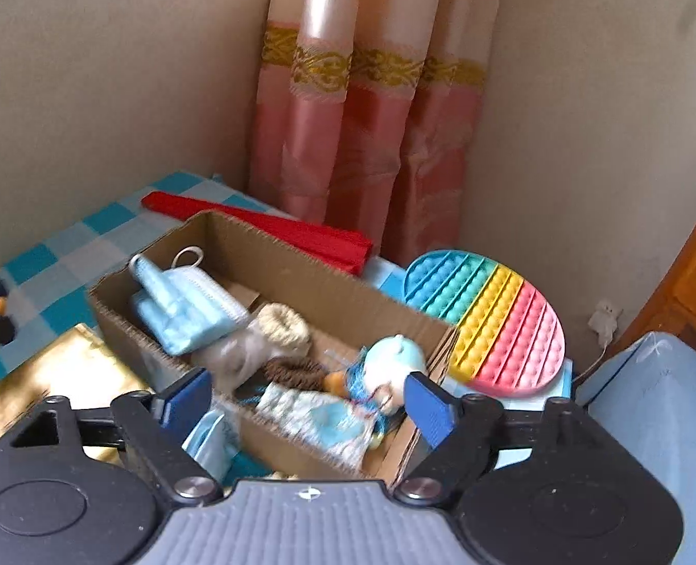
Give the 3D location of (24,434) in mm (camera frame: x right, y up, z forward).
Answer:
(-80, -38, 65)

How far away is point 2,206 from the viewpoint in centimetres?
25.9

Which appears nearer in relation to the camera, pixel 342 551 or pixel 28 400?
pixel 342 551

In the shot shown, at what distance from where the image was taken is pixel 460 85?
0.69 metres

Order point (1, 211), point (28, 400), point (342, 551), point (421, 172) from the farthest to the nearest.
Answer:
point (421, 172) > point (1, 211) > point (28, 400) > point (342, 551)

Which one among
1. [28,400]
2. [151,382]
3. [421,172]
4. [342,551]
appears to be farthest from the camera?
[421,172]

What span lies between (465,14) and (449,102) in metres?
0.20

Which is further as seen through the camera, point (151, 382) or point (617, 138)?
point (617, 138)

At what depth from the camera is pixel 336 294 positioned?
286 millimetres

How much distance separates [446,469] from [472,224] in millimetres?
1027

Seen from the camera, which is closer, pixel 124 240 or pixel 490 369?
pixel 490 369

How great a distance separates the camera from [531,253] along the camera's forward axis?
97.8 cm

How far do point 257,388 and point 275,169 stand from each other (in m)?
0.41

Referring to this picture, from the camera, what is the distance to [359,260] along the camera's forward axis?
0.37 meters

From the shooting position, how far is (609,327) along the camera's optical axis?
2.961ft

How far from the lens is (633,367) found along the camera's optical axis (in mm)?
692

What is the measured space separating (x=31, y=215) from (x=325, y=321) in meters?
0.33

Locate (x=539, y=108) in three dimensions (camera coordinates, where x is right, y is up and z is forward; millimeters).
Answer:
(472, 416, 780)

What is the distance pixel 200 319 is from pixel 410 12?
443 mm

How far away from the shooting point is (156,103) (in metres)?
0.39

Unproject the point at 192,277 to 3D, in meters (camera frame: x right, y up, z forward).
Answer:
(-0.106, 0.003, 0.247)

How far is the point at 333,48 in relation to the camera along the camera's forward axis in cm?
37.2

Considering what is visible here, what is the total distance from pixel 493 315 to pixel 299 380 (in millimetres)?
224
